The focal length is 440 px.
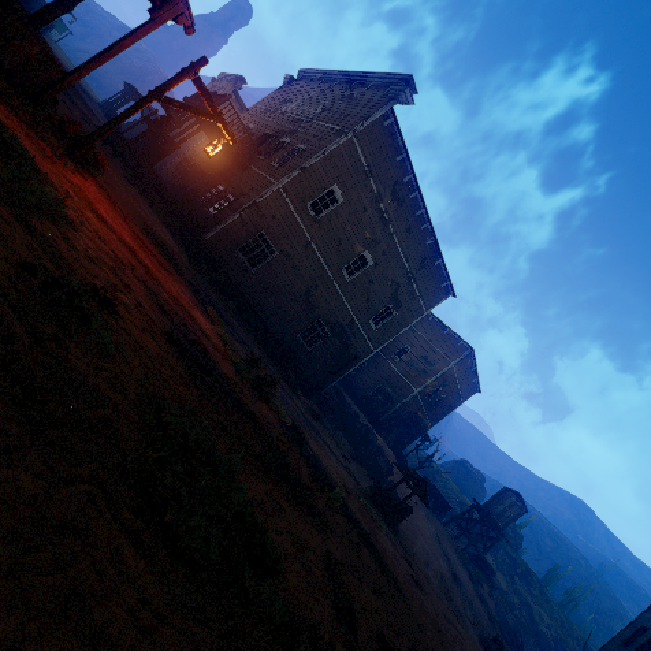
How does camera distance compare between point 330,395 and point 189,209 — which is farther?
point 330,395

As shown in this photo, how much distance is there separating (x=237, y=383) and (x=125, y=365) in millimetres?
4870

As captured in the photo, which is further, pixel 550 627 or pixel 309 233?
pixel 550 627

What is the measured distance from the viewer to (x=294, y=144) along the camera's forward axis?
70.5ft

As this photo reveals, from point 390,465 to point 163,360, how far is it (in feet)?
85.5

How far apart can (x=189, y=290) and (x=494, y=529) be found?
33973 millimetres

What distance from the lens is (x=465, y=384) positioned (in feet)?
137

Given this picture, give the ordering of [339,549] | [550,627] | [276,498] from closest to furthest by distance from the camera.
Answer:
[276,498] < [339,549] < [550,627]

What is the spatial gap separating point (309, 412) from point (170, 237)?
10438 mm

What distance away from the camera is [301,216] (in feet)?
66.6

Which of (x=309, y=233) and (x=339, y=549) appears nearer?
(x=339, y=549)

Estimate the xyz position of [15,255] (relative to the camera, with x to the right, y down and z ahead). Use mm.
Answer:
(-2612, -594, 3664)

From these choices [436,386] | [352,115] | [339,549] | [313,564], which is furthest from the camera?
[436,386]

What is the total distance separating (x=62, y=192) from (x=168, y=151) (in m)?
15.6

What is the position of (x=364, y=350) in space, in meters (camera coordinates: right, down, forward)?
(2.34, 1.52, 26.26)

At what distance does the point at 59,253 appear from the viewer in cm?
455

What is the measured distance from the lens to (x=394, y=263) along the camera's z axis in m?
24.0

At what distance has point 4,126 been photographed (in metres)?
6.08

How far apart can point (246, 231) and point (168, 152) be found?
557cm

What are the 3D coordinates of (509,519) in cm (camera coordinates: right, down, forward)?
(1500, 1577, 3574)

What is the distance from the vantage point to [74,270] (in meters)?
4.69

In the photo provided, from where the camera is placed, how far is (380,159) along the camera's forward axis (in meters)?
20.7

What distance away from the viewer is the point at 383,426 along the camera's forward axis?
3804 cm
